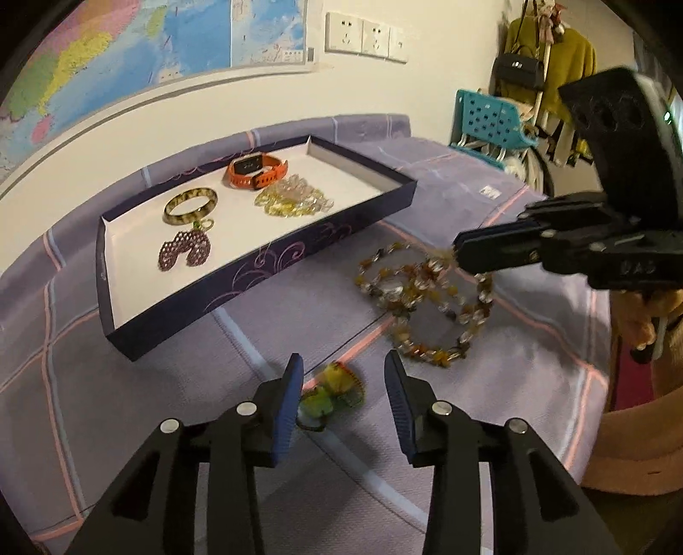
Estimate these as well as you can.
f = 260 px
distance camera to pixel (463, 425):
6.6 centimetres
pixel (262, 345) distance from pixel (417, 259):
13.9 centimetres
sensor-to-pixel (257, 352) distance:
14.6 centimetres
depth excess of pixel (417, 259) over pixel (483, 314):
7.2 centimetres
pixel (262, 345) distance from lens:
15.0 centimetres
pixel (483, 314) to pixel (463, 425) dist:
9.0 centimetres
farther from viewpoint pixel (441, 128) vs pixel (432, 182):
pixel (441, 128)
